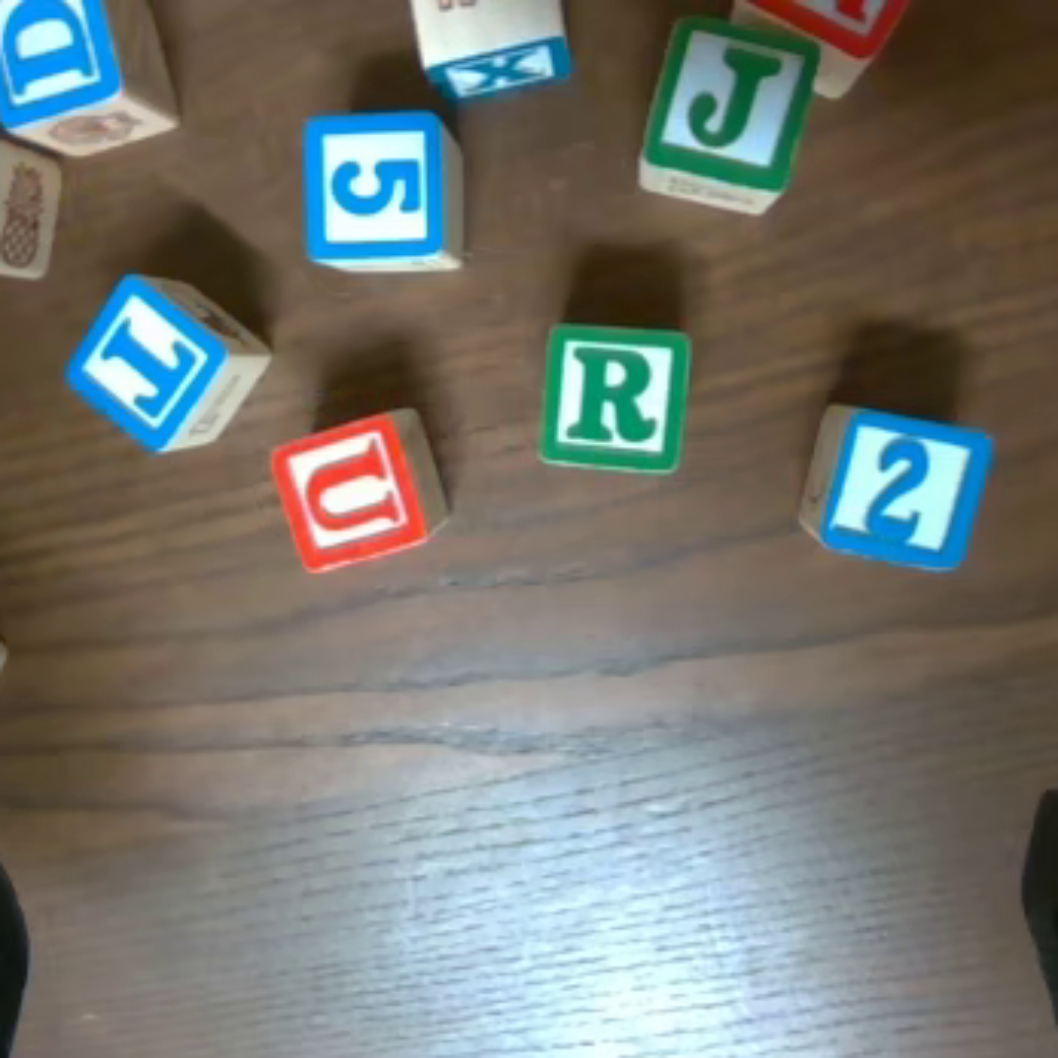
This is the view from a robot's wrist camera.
Query: What width must the gripper clear to close on the green picture cube located at (614, 367)? Use cm. Digits only.
Result: 2.9
